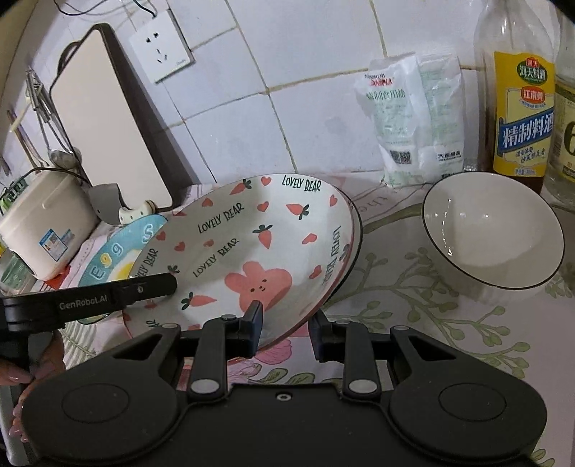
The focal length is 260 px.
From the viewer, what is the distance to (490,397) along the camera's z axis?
0.042 meters

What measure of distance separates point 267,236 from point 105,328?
0.859ft

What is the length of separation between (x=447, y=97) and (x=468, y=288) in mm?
194

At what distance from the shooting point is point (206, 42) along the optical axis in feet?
0.828

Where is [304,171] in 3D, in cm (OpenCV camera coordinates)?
(3.1, -11.0, 37.2)

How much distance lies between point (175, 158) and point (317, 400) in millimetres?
462

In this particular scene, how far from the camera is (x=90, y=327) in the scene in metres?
0.306

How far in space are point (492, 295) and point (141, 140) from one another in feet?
1.520

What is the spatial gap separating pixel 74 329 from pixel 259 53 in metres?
0.474

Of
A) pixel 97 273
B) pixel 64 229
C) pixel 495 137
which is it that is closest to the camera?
pixel 495 137

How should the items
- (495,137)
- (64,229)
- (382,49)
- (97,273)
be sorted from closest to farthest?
(495,137)
(382,49)
(97,273)
(64,229)

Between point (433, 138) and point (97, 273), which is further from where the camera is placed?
point (97, 273)

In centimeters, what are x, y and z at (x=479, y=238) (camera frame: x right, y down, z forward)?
(17.5, -1.0, 19.2)

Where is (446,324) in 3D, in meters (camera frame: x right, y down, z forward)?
(0.121, 0.056, 0.166)

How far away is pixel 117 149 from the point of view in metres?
0.389

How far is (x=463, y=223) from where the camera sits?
7.46 inches

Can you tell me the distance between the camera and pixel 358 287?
21.7cm

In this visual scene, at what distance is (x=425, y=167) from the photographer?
9.48 inches

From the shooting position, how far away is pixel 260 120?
0.330 metres

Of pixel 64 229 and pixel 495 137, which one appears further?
pixel 64 229

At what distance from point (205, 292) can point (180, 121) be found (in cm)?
30.0

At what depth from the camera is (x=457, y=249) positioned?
0.198 metres

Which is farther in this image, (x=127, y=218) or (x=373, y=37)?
(x=127, y=218)
